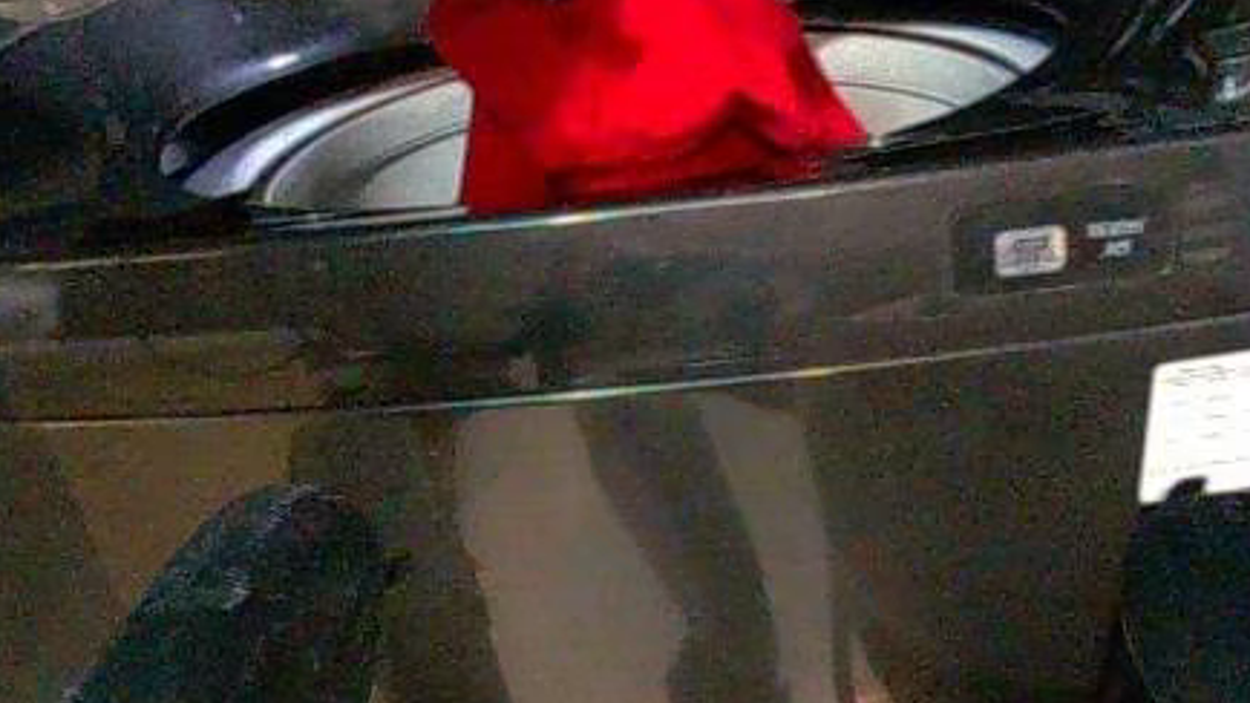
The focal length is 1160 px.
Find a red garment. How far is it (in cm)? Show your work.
Location: (666, 76)
Edge pixels: (478, 93), (800, 31)
Apparent span = sqrt((800 - 478)^2 + (93 - 31)^2) = 328 px
True span: about 11.4 cm
Distance = focal length * true span / apparent span = 1160 * 11.4 / 328 = 40.3 cm
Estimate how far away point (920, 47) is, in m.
0.69
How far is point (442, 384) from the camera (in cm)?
34.0
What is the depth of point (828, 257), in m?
0.31
